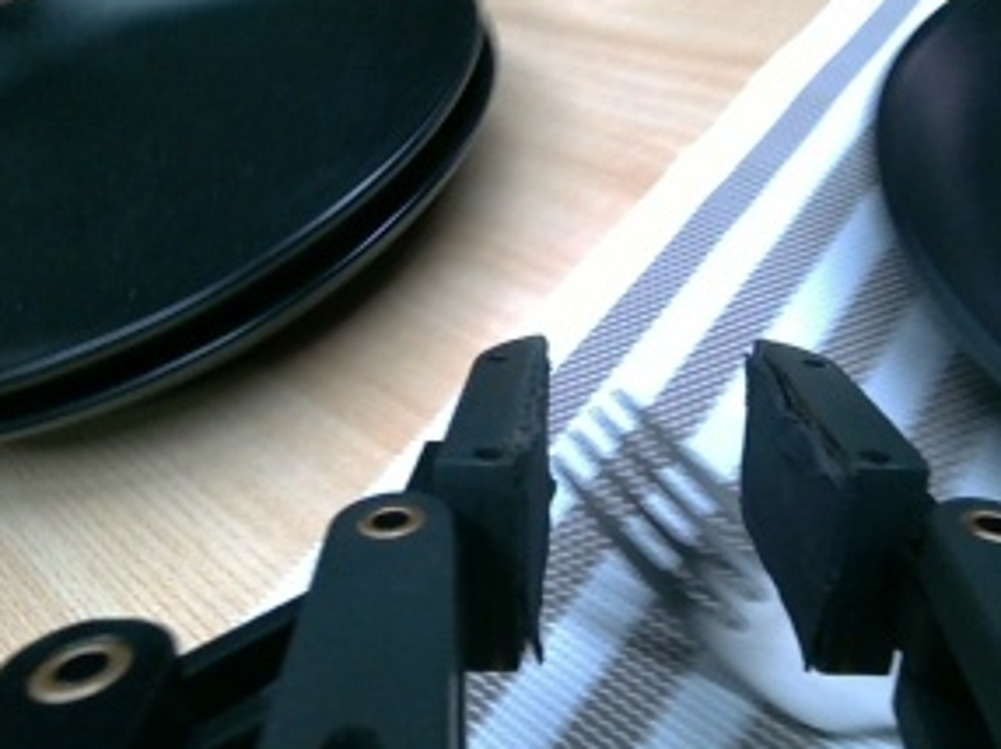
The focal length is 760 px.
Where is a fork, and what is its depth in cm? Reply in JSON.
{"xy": [666, 516], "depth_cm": 13.7}
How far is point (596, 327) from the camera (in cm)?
17.0
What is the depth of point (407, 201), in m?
0.166
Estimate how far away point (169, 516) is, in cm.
15.5
